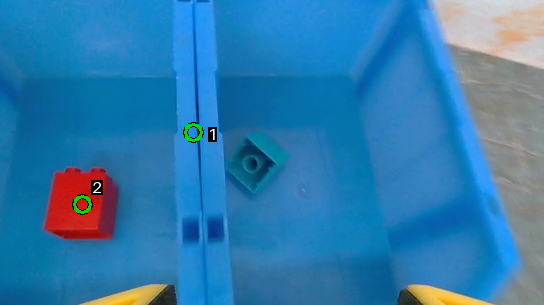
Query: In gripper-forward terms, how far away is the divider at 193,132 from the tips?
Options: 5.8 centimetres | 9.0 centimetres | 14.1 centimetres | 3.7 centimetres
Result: 9.0 centimetres
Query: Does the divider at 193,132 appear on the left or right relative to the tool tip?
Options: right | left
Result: left
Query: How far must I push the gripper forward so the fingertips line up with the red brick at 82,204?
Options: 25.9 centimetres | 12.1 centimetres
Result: 12.1 centimetres
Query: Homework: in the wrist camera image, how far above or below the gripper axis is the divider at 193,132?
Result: up 1.5 centimetres
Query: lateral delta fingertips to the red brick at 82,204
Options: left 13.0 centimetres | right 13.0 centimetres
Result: left 13.0 centimetres
